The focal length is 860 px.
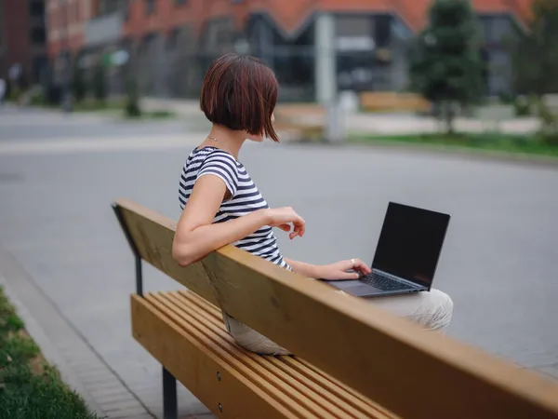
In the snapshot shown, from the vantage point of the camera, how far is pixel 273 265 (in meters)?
2.82

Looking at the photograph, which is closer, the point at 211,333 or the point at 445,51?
the point at 211,333

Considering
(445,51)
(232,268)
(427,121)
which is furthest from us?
(427,121)

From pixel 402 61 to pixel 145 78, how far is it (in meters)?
23.2

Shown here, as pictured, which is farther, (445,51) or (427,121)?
(427,121)

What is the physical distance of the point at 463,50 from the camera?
2798 cm

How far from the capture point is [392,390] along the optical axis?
7.09 feet

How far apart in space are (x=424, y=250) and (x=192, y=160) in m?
0.98

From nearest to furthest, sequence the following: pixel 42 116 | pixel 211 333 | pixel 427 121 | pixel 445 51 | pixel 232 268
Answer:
pixel 232 268 < pixel 211 333 < pixel 445 51 < pixel 427 121 < pixel 42 116

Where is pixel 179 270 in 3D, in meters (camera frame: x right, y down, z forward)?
(-0.43, 0.27, 3.77)

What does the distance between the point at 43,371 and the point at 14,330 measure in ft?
3.24

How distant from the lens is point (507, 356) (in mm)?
5316

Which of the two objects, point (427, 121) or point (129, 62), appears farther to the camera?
point (129, 62)

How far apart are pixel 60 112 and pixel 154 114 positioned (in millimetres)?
13475

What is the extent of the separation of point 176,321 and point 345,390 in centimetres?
110

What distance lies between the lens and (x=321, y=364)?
252cm

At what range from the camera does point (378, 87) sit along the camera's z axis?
2218 inches

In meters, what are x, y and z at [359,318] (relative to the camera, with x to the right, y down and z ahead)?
(0.20, 0.28, 2.19)

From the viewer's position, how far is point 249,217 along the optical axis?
10.5 feet

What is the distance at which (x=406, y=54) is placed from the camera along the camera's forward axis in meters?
55.1

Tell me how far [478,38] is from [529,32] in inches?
78.4

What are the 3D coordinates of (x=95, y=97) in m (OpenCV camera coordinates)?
(-13.18, -8.04, 61.91)

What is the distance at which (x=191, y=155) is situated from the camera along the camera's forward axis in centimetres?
348
